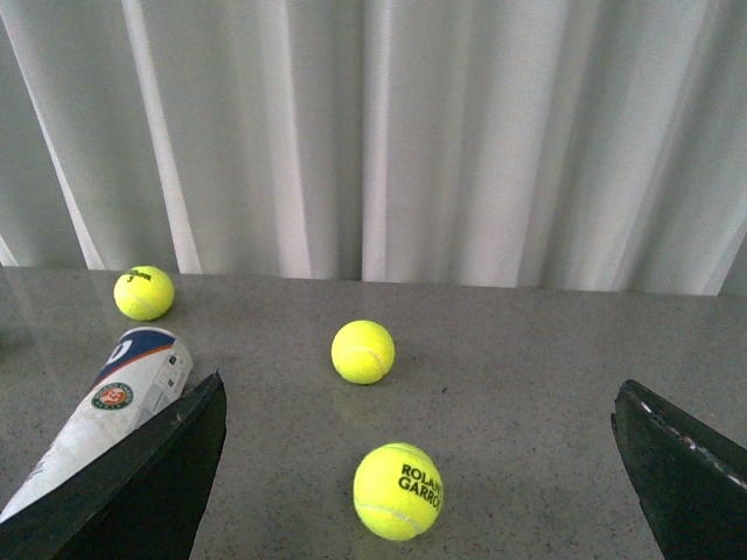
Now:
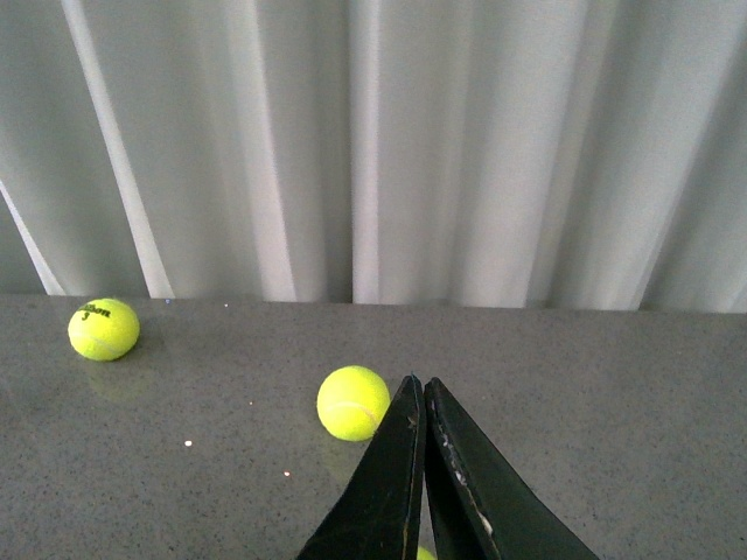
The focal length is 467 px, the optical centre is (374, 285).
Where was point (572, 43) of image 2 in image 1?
[554, 50]
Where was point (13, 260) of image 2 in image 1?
[60, 237]
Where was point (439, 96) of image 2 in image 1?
[441, 94]
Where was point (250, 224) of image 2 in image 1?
[272, 207]
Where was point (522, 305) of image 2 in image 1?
[514, 285]
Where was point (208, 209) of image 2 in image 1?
[236, 193]
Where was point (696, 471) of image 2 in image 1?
hidden
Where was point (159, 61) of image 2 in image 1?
[201, 61]
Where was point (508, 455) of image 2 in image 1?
[496, 399]
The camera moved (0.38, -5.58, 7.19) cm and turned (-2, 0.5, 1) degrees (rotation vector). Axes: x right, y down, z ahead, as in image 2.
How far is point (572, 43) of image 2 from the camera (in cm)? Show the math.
In image 1: (554, 50)
Lens distortion: small
Corrected for the turn = (554, 50) rotated by (2, -0.5, -1) degrees = (548, 27)
Shift in x = 548 - 572 = -24 px
Pixels from centre = 548 - 374 = 174 px
Depth = (focal length * move right - pixels from centre * move ahead) / shift = (467 * 0.38 - 174 * 7.19) / (-24) = (177.46 - 1251.06) / (-24) = -1073.6 / (-24) = 44.7 cm
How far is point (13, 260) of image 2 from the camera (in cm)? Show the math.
In image 1: (60, 237)
Lens distortion: small
Corrected for the turn = (60, 237) rotated by (2, -0.5, -1) degrees = (52, 226)
Shift in x = 52 - 13 = 39 px
Pixels from centre = 52 - 374 = -322 px
Depth = (focal length * move right - pixels from centre * move ahead) / shift = (467 * 0.38 - (-322) * 7.19) / 39 = (177.46 - (-2315.18)) / 39 = 2492.64 / 39 = 63.9 cm
